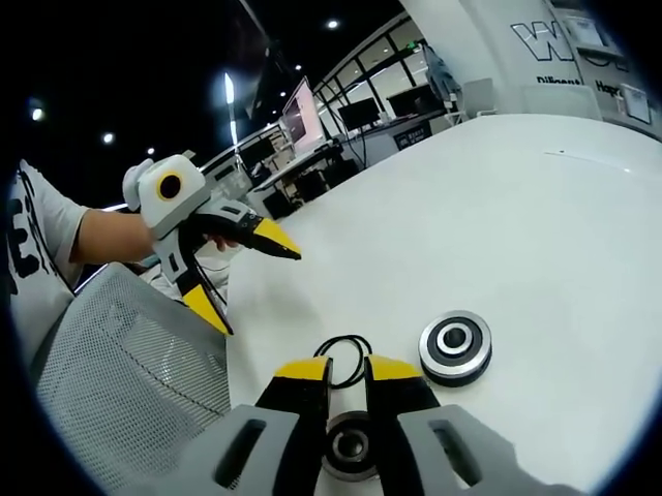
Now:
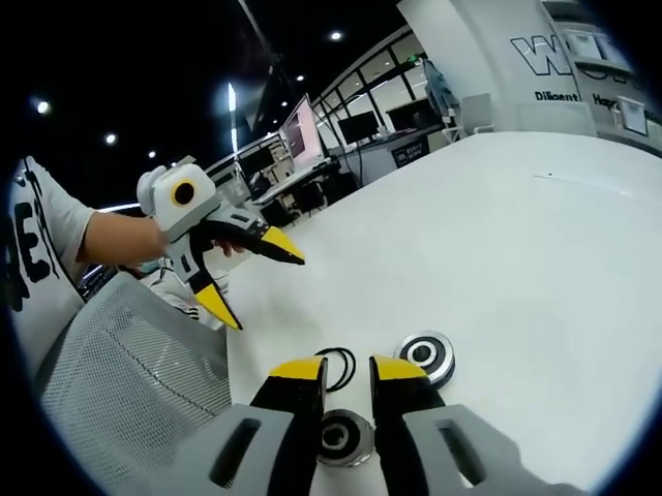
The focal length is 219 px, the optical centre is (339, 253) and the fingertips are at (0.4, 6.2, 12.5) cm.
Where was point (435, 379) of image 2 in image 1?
[469, 370]
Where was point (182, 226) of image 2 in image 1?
[170, 222]
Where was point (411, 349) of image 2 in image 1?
[441, 333]
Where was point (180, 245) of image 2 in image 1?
[168, 242]
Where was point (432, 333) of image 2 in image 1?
[465, 313]
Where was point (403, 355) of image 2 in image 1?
[432, 340]
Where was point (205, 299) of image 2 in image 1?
[193, 301]
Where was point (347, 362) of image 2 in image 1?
[361, 351]
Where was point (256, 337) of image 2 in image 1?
[253, 330]
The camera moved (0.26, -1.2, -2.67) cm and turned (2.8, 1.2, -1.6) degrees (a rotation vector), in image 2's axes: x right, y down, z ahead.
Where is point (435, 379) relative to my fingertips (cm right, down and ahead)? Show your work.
Match in image 1: (469, 370)
Lens distortion: too large to triangulate
Depth ~ 11.1 cm
Right of the camera ~ 6.0 cm
Down from the camera ~ 7.9 cm
Offset = (right, down, depth) - fingertips = (6.0, 7.9, 11.1) - (0.4, 6.2, 12.5) = (5.6, 1.7, -1.4) cm
If I closed now, would that point be between the fingertips? no
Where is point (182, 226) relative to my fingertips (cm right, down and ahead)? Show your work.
Match in image 1: (170, 222)
Lens distortion: too large to triangulate
Depth ~ 18.6 cm
Right of the camera ~ -16.5 cm
Down from the camera ~ -2.8 cm
Offset = (right, down, depth) - fingertips = (-16.5, -2.8, 18.6) - (0.4, 6.2, 12.5) = (-16.9, -9.0, 6.1) cm
If I closed now, would that point be between the fingertips? no
